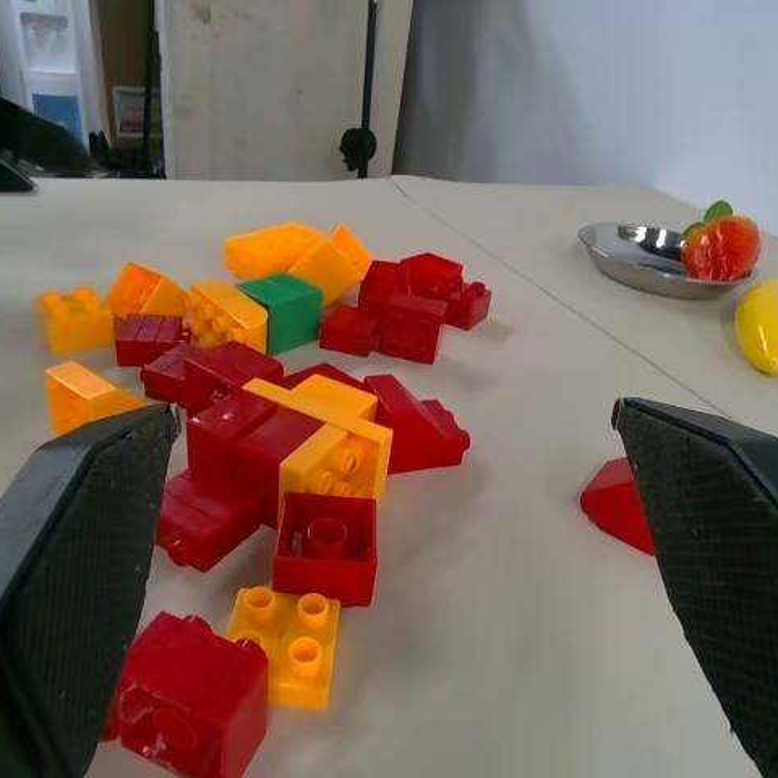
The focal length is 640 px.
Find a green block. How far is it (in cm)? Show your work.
Location: (292, 300)
Endpoints: (274, 276), (299, 345)
Size in the image = √((299 − 274)² + (345 − 276)²) = 73 px
True size ≈ 4.0 cm
Distance from the camera = focal length × true size ÷ size in the image = 640 × 4.0 ÷ 73 = 35.1 cm
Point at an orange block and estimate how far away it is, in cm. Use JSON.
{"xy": [141, 290], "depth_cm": 35.0}
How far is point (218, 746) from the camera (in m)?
0.144
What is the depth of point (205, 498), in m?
0.219
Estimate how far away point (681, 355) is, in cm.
40.6
